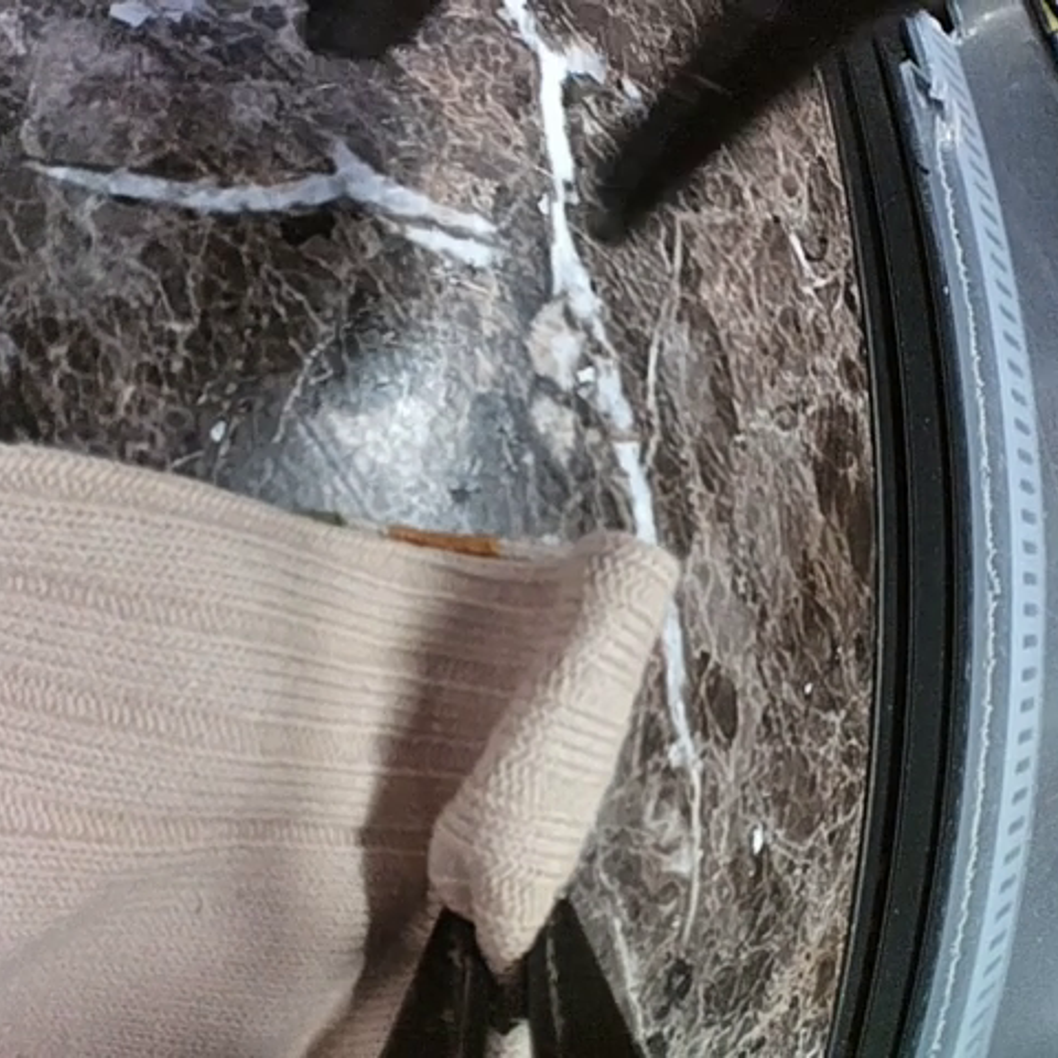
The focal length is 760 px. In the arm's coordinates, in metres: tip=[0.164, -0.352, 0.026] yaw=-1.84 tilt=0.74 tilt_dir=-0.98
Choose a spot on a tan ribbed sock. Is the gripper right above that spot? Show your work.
Tan ribbed sock: at (168, 737)
Spot straight below the gripper: (452, 893)
Error right in the image ≈ -0.041 m
Error up in the image ≈ 0.028 m
Image right, in the arm's axes = (cos(yaw), sin(yaw)) = (cos(-1.84), sin(-1.84)) = (-0.266, -0.964)
Image up, in the arm's axes = (-sin(yaw), cos(yaw)) = (0.964, -0.266)
Move = error right × image right + error up × image up = -0.041 × (-0.266, -0.964) + 0.028 × (0.964, -0.266) = (0.038, 0.032) m
Target = tip + move = (0.164, -0.352) + (0.038, 0.032) = (0.202, -0.320) m
Length of the move = √(0.038² + 0.032²) = 0.050 m
Lined up (within 0.02 m)? 0.050 ≥ 0.02, so no
